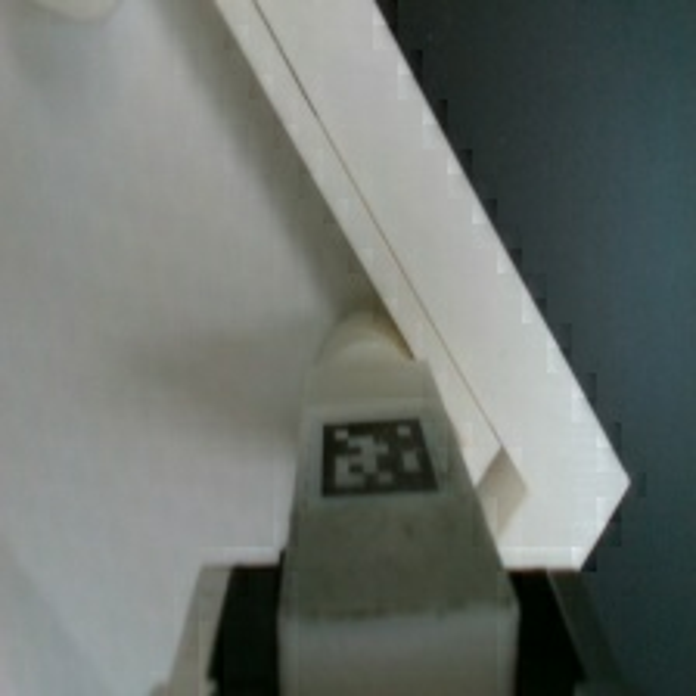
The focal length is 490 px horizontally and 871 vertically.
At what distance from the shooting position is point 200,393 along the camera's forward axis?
0.515ft

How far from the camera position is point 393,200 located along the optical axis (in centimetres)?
12.3

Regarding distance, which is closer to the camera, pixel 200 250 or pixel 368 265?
pixel 368 265

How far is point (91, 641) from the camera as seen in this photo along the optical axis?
0.168 m

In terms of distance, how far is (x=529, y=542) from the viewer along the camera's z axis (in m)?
0.134

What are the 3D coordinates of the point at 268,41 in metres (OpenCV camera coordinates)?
(-0.020, -0.041, 0.119)

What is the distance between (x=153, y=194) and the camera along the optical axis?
0.149 m

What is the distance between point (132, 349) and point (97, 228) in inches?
0.90

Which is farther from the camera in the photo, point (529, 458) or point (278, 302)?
point (278, 302)

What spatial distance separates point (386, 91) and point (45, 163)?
4.14 inches

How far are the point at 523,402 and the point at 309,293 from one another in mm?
65

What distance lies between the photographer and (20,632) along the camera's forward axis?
0.549 ft

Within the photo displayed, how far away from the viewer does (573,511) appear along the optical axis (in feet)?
0.436

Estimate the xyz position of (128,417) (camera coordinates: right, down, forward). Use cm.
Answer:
(-7.2, 1.4, 15.8)

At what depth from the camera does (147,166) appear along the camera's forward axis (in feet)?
0.487

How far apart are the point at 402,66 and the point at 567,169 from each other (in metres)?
0.063

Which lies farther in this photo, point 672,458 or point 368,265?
point 672,458

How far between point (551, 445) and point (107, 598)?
5.65 inches

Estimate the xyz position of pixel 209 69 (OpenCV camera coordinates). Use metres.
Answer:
(-0.042, -0.045, 0.145)

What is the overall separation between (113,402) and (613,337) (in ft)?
0.525

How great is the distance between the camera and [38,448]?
15.9cm
